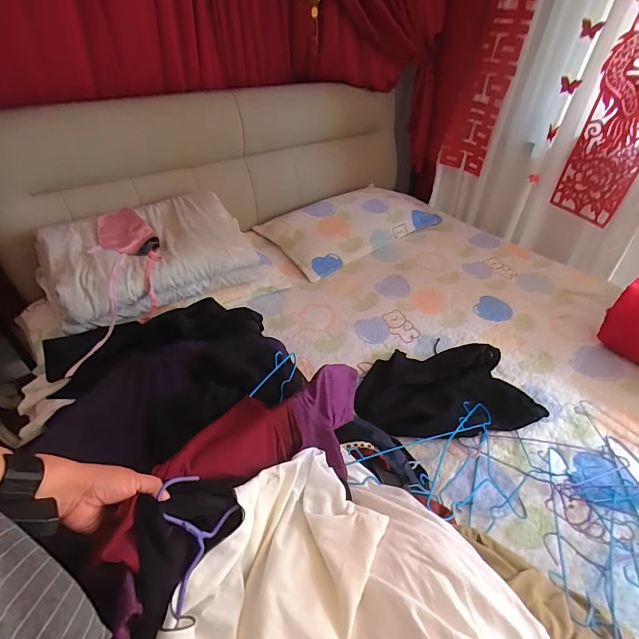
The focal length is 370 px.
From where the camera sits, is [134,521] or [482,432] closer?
[134,521]

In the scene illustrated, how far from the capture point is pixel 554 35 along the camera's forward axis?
149.2 cm

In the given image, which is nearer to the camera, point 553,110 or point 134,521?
point 134,521

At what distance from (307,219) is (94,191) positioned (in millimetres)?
794

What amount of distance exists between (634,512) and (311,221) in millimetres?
1334

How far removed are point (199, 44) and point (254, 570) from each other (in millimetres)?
2104

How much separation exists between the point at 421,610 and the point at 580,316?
112.4 cm

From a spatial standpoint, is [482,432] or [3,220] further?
[3,220]

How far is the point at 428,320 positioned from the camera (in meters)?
1.23

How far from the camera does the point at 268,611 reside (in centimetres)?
48.3

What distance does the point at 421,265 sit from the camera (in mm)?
1495

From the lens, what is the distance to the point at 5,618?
0.617 feet

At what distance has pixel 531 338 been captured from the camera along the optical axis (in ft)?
3.81

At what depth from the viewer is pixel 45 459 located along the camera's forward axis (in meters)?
0.41

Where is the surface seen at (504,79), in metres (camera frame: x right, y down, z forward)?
(0.822, -1.064, 1.607)

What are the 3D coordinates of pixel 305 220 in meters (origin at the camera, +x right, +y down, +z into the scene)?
(-0.059, -0.423, 1.553)

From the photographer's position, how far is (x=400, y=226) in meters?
1.65

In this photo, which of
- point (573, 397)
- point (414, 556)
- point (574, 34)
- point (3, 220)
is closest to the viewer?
point (414, 556)

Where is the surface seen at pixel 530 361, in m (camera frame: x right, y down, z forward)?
(0.626, 0.124, 1.077)

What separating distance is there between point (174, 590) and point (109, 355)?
26.38 inches

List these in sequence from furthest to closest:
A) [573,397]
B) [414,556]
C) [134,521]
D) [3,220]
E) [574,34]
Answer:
[574,34] → [3,220] → [573,397] → [414,556] → [134,521]

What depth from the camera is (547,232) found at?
1626 mm

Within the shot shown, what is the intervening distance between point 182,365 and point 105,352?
365mm
